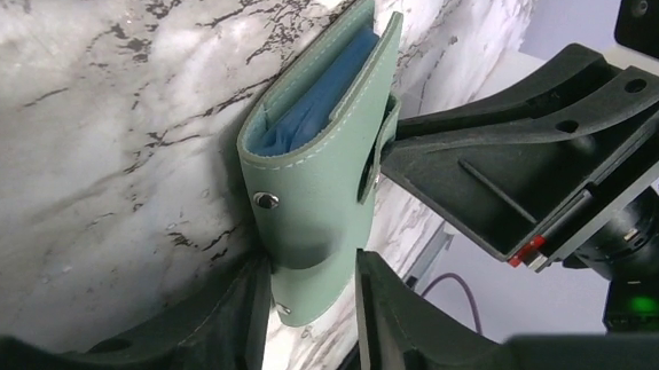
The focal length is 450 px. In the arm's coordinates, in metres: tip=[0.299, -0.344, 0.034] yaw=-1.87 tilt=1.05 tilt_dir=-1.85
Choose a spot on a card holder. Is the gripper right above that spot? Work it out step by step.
Card holder: at (312, 193)
Where the gripper would land: (312, 260)
Offset right in the image ≈ -0.001 m
Offset up in the image ≈ 0.035 m
Image right, in the arm's axes = (cos(yaw), sin(yaw)) = (cos(-1.87), sin(-1.87)) = (-0.295, -0.956)
Image up, in the arm's axes = (-sin(yaw), cos(yaw)) = (0.956, -0.295)
Move = offset right × image right + offset up × image up = -0.001 × (-0.295, -0.956) + 0.035 × (0.956, -0.295) = (0.034, -0.009) m
New position = tip + move = (0.299, -0.344) + (0.034, -0.009) = (0.333, -0.353) m
Length of the move = √(0.034² + (-0.009)²) = 0.035 m
Lined up (within 0.02 m)? 0.035 ≥ 0.02, so no
